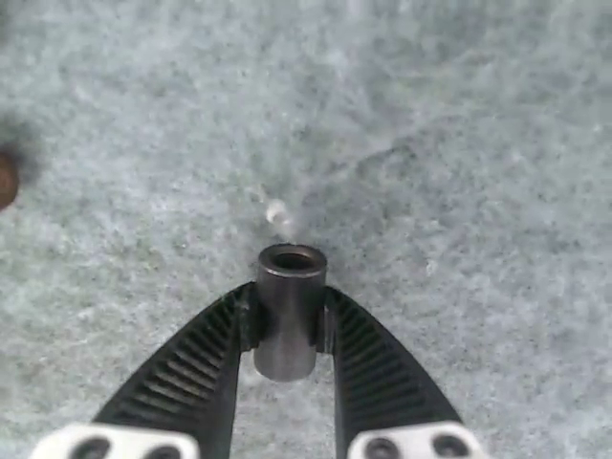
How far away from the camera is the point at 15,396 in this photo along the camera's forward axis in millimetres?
141

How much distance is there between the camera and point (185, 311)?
0.128 metres

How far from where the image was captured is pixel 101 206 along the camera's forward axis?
0.118 meters

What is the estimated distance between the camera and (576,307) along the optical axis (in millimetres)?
128

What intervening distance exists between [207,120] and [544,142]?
0.085 m

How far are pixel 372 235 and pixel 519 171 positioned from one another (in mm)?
41

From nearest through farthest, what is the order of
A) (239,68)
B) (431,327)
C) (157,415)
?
(157,415) < (239,68) < (431,327)

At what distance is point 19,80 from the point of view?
0.106 metres

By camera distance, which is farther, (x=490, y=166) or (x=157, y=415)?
(x=490, y=166)

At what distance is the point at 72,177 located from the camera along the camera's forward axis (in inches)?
4.52

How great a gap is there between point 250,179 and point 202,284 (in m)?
0.035

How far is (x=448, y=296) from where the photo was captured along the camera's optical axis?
0.414 feet

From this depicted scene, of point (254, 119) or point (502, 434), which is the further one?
point (502, 434)

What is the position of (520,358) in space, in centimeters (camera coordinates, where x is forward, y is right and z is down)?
(13.5, 6.3, 4.0)

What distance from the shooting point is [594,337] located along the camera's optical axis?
0.132 metres

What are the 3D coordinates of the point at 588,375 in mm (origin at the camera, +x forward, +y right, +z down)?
(137, 86, 46)

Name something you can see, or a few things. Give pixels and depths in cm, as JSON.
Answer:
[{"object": "sleeve", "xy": [287, 330], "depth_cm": 11.2}]

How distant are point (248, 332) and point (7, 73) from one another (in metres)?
0.088
